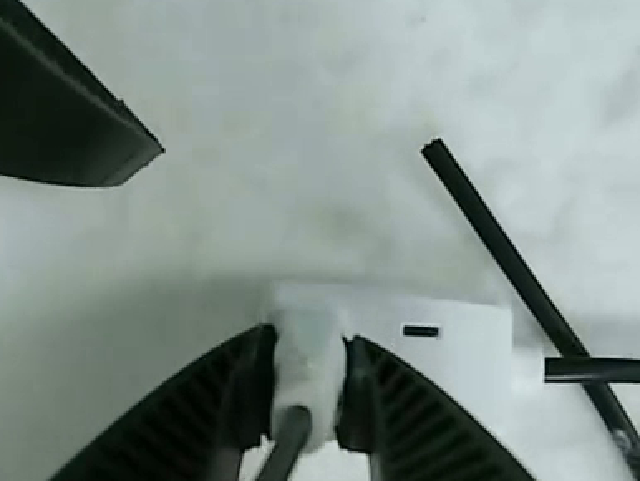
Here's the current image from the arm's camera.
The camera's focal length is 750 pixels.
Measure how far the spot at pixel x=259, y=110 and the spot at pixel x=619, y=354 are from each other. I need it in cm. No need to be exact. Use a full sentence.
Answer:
The 3D distance between the spot at pixel x=259, y=110 and the spot at pixel x=619, y=354 comes to 9 cm.
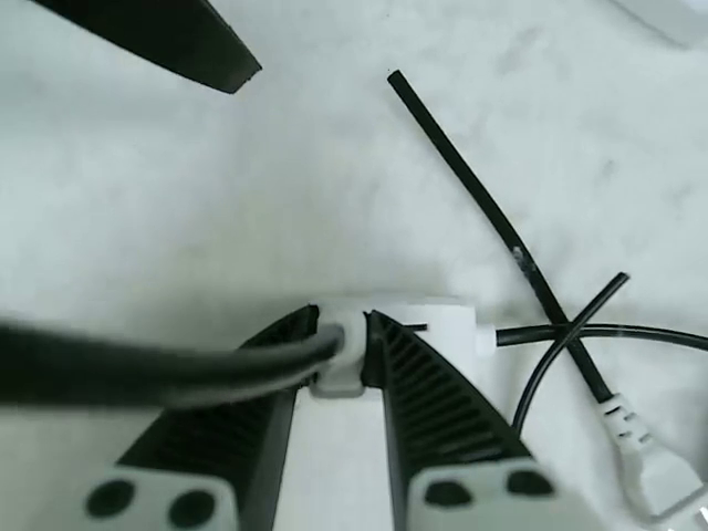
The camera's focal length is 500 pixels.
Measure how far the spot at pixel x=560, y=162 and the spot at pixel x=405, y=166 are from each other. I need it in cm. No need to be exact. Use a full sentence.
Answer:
The 3D distance between the spot at pixel x=560, y=162 and the spot at pixel x=405, y=166 comes to 6 cm.
